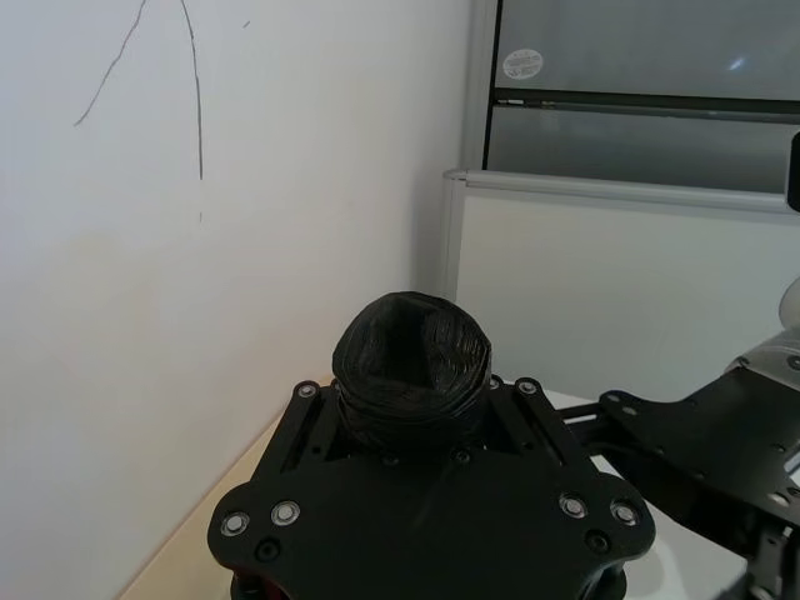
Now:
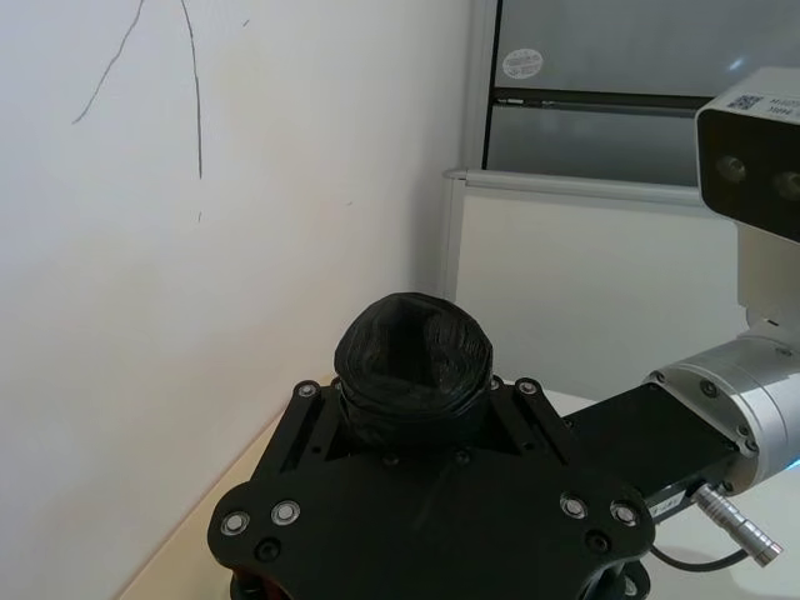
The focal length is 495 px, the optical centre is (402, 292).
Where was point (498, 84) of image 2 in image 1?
[498, 84]
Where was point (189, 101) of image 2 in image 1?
[189, 103]
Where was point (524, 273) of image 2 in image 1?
[524, 273]
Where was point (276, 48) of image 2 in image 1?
[277, 49]
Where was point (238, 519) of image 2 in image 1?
on the gripper
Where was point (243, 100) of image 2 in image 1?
[243, 102]
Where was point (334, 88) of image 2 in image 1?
[334, 89]
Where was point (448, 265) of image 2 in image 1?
[448, 266]
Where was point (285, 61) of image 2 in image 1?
[286, 63]
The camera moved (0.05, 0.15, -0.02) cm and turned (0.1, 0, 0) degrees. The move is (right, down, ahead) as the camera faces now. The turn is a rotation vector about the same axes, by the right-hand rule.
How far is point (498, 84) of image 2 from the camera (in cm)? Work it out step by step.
Match in image 1: (498, 84)
Lens distortion: small
With the camera's turn undone = (498, 84) rotated by (-0.1, 0, 0) degrees = (498, 85)
Disparity in y = 85 - 84 = 1 px, too small to triangulate
Estimated depth ~ 85.7 cm
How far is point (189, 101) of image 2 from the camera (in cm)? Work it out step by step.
Match in image 1: (189, 103)
Lens distortion: small
With the camera's turn undone = (189, 103) rotated by (-0.1, 0, 0) degrees = (189, 104)
Disparity in y = 104 - 101 = 3 px, too small to triangulate
Estimated depth ~ 26.0 cm
